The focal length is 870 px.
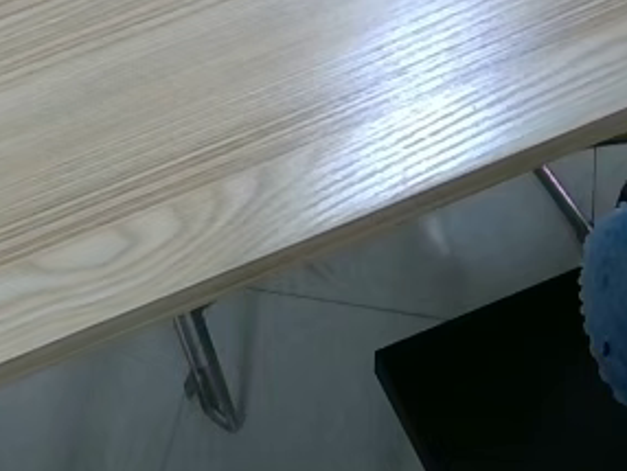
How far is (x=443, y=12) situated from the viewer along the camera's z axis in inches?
14.13

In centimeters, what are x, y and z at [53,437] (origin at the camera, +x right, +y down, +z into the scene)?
(-31.6, 24.7, 102.6)

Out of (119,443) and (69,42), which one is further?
(119,443)

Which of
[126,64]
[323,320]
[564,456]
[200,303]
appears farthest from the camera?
[323,320]

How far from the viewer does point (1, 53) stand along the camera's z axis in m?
0.362

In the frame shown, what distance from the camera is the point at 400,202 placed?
31.5 centimetres

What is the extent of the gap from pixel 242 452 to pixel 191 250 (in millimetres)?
744

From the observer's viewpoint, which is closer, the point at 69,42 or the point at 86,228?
the point at 86,228

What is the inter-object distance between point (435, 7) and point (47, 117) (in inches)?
6.51

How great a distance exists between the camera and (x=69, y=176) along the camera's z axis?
327 millimetres

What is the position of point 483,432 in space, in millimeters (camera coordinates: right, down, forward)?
(95, 112, 515)

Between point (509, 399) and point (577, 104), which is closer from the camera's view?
point (577, 104)

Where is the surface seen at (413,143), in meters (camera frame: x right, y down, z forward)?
(0.036, -0.034, 0.327)

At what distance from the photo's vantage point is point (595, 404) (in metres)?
0.517

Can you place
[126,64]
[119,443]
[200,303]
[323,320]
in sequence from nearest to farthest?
1. [200,303]
2. [126,64]
3. [119,443]
4. [323,320]

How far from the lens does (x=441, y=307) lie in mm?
1087

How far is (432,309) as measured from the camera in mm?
1086

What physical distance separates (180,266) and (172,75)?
90 mm

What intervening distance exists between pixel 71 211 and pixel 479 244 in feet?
2.835

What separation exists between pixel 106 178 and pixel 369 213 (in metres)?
0.101

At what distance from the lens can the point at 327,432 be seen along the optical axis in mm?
1014

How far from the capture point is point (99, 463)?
1007 mm

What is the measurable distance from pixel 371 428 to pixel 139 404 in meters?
0.278
